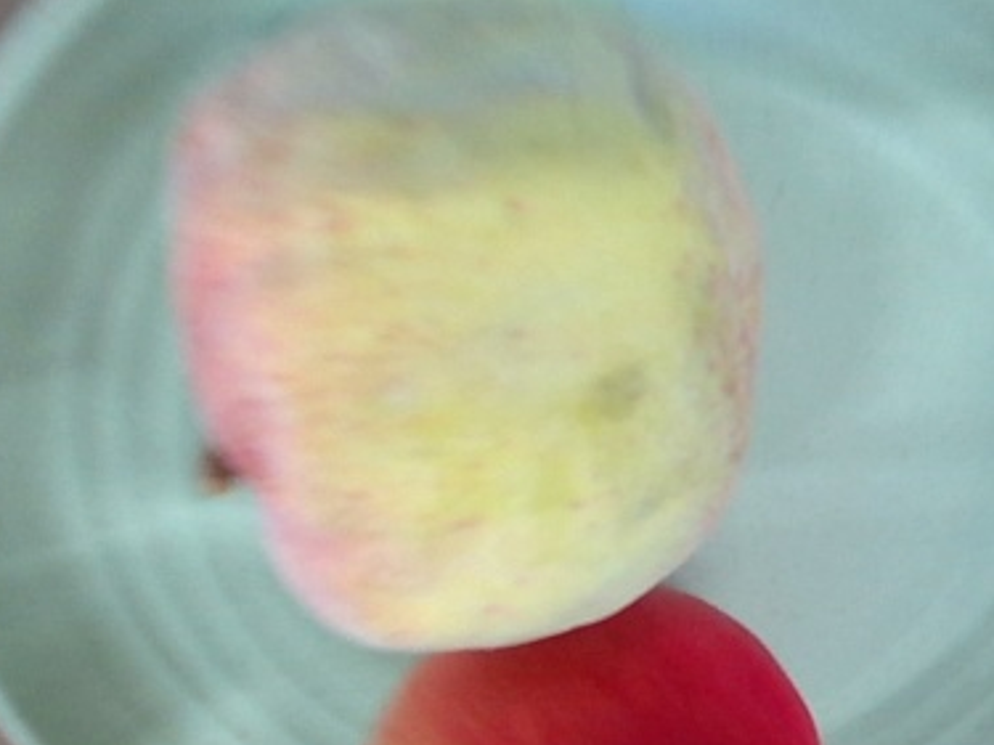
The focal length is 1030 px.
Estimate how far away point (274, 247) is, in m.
0.097
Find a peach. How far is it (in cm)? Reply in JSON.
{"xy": [470, 263], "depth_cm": 9.7}
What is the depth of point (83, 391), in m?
0.160
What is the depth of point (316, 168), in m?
0.097
